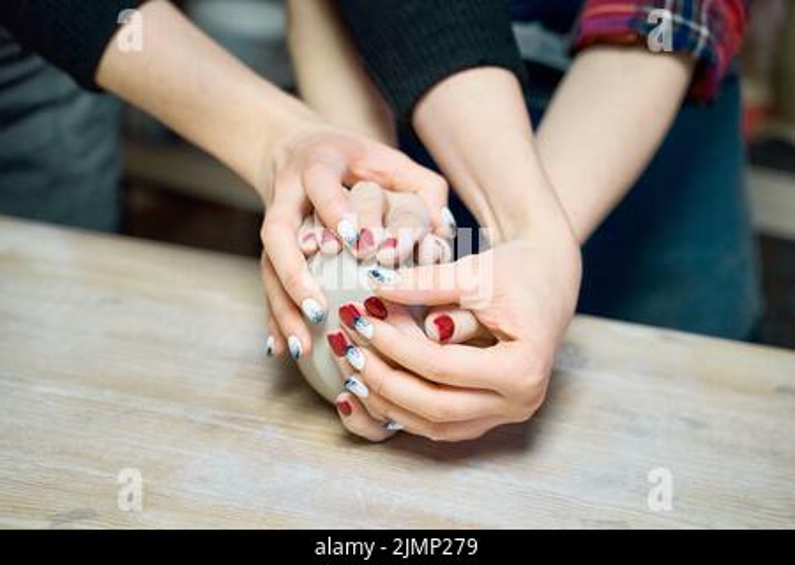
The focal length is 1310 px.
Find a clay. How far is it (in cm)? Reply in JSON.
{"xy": [338, 293], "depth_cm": 72.7}
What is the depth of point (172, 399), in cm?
75.7
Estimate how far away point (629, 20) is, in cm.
87.6
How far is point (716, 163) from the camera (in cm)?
103.0
